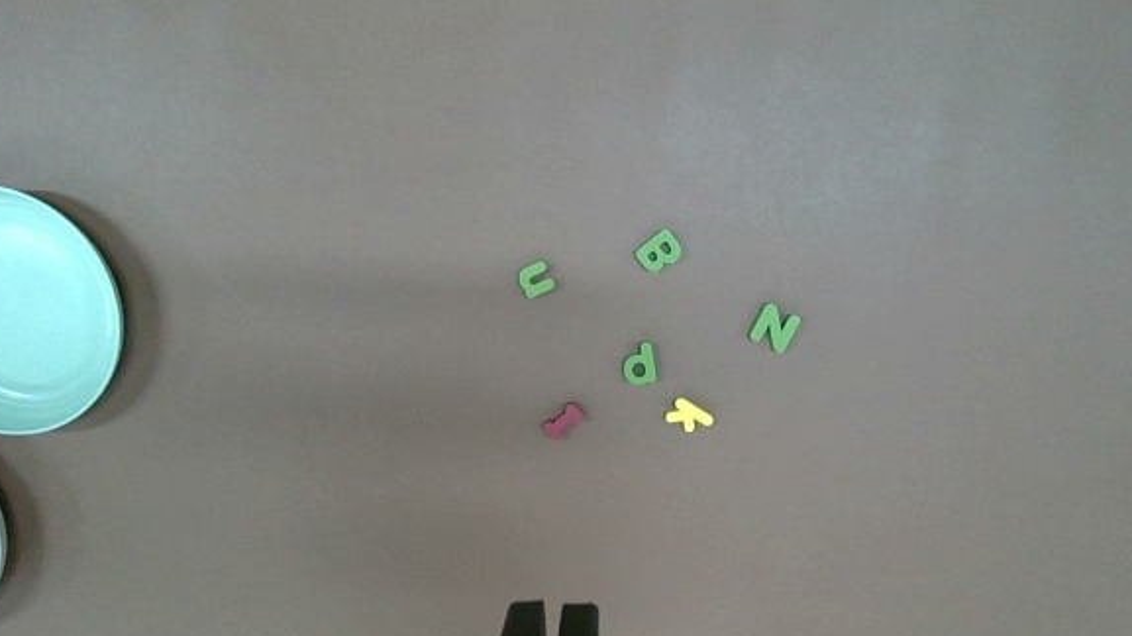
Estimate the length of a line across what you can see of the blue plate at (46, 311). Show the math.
Actual span ~ 17.7 cm
Edge pixels: (47, 205), (47, 430)
Span in the image = 430 - 205 = 225 px
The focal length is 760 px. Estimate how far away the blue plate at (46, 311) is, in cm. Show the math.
Depth = focal length * actual span / span in the image = 760 * 17.7 / 225 = 59.8 cm
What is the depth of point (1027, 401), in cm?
56.5
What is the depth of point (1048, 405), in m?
0.56
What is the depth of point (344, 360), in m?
0.59
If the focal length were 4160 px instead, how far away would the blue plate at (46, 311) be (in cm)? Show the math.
Depth = focal length * actual span / span in the image = 4160 * 17.7 / 225 = 327.3 cm
